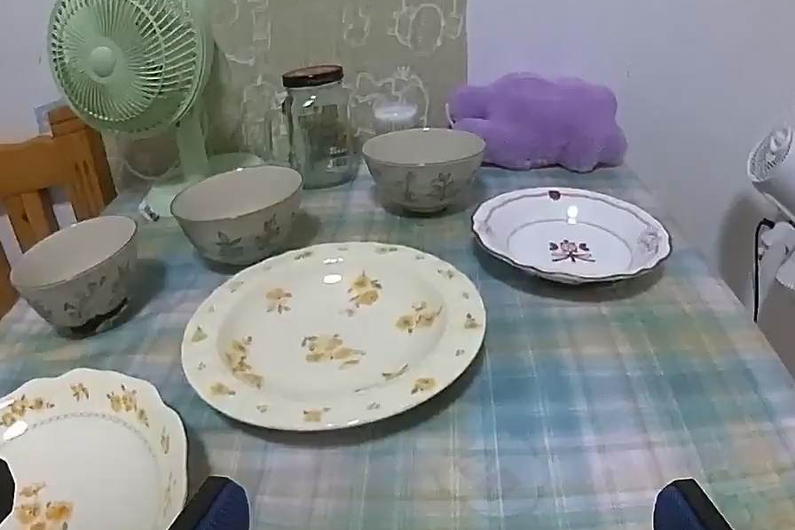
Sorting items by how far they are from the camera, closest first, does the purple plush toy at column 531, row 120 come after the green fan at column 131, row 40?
yes
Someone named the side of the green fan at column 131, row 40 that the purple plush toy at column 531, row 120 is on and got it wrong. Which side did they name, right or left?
left
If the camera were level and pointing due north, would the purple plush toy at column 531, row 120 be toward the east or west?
east
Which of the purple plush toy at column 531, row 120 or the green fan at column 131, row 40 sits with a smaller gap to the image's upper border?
the green fan
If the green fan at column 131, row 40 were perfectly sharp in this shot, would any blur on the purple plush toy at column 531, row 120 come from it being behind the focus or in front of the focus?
behind the focus
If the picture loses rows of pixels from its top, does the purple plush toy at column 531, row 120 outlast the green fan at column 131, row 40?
yes
